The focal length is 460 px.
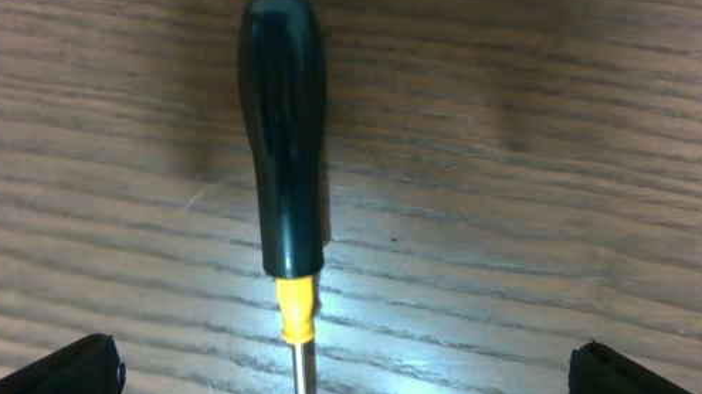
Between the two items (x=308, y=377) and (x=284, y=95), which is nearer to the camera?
(x=284, y=95)

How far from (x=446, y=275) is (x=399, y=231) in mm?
21

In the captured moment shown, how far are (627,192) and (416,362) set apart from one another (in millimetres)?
85

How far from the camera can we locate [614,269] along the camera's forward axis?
145 millimetres

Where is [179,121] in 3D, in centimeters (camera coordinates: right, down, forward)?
(-5.2, -2.3, 13.8)

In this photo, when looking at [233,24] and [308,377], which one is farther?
[308,377]

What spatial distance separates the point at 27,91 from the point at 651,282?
0.663ft

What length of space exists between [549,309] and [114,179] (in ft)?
0.474

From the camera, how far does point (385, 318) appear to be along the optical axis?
5.94 inches

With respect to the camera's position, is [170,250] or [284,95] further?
[170,250]

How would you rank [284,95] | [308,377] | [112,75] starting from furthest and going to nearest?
[308,377] → [112,75] → [284,95]

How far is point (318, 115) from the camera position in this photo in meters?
0.121

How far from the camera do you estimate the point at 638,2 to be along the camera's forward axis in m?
0.127

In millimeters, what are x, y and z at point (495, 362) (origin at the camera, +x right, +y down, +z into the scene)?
(48, 55, 153)

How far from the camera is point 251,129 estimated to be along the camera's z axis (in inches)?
4.73

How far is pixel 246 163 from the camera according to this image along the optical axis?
14.1 cm

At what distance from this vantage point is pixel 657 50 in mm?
129

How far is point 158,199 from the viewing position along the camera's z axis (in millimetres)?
144

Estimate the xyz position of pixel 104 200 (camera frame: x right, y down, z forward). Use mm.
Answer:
(-78, 1, 145)

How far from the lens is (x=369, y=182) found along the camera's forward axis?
0.461 ft

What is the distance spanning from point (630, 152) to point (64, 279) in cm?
18.4

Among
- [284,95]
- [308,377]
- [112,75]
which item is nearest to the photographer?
[284,95]

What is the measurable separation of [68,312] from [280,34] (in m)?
0.119
